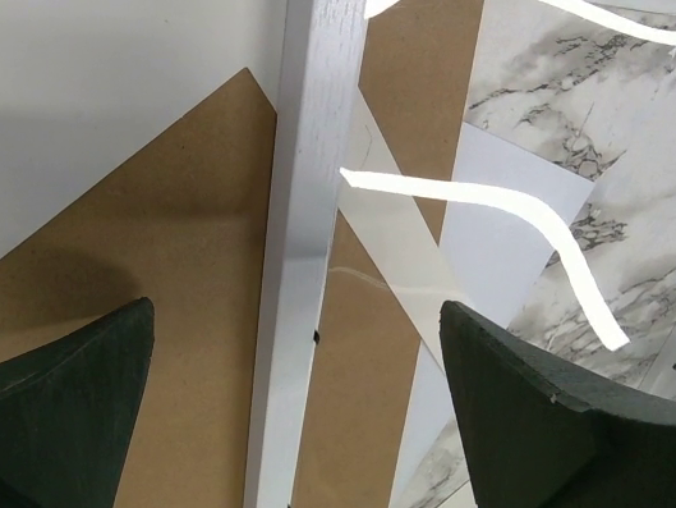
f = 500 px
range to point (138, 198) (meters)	0.14
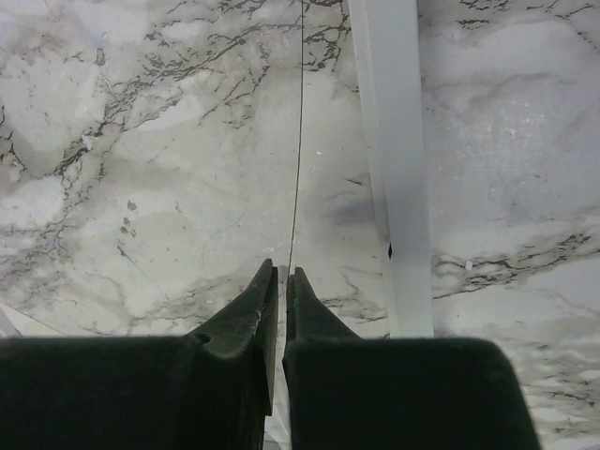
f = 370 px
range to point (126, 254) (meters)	0.22
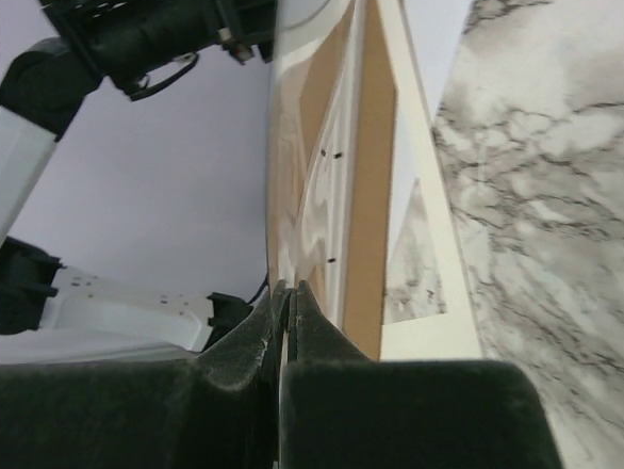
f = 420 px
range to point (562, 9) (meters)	0.16
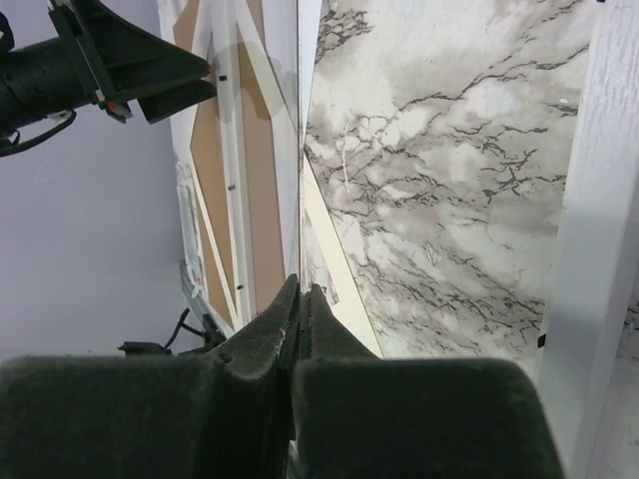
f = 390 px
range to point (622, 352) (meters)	0.12
